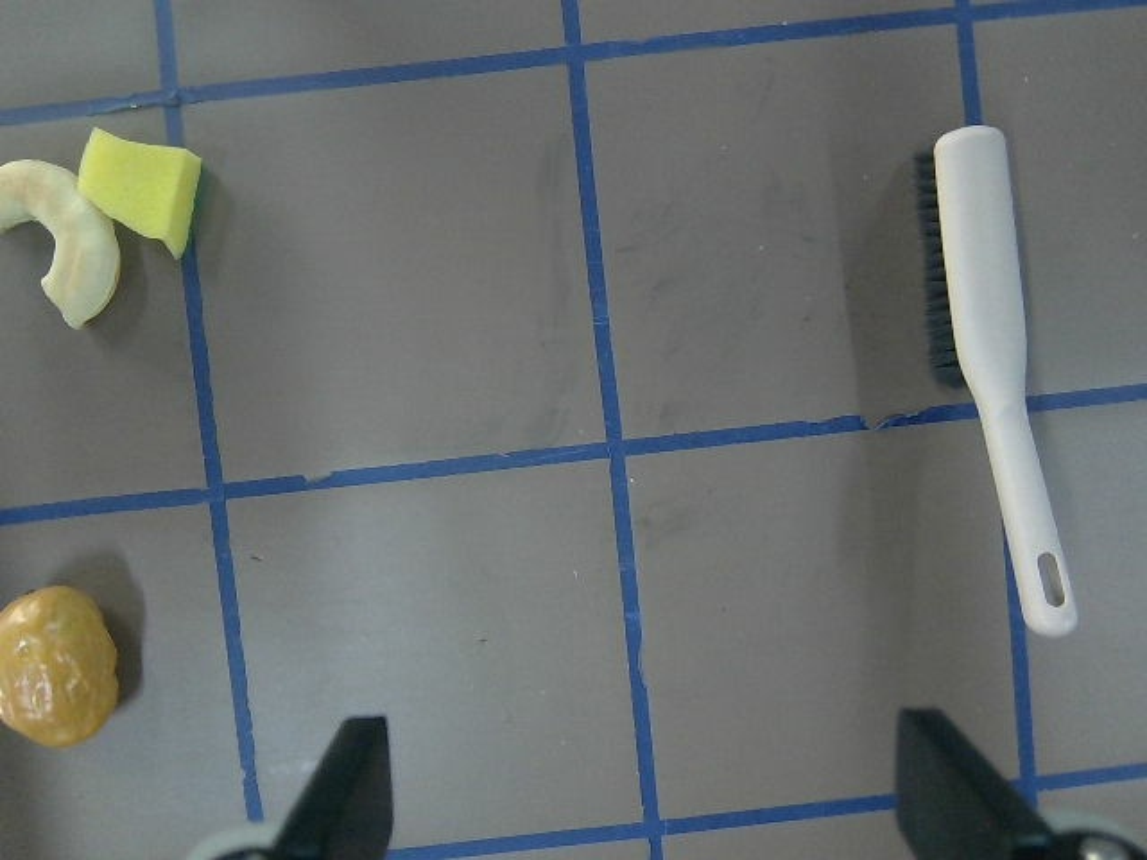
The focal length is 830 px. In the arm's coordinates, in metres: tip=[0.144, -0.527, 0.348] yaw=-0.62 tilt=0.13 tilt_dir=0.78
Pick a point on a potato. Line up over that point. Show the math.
Potato: pixel (54, 669)
Where the gripper would land: (591, 540)
Gap right in the image ≈ -0.298 m
Gap up in the image ≈ -0.061 m
Image right, in the arm's axes = (cos(yaw), sin(yaw)) = (cos(-0.62), sin(-0.62)) = (0.814, -0.581)
Image up, in the arm's axes = (-sin(yaw), cos(yaw)) = (0.581, 0.814)
Move = gap right × image right + gap up × image up = -0.298 × (0.814, -0.581) + (-0.061) × (0.581, 0.814) = (-0.278, 0.123) m
Target = tip + move = (0.144, -0.527) + (-0.278, 0.123) = (-0.134, -0.404) m
Length of the move = √((-0.278)² + 0.123²) = 0.304 m
Already lined up (within 0.02 m)? 0.304 ≥ 0.02, so no
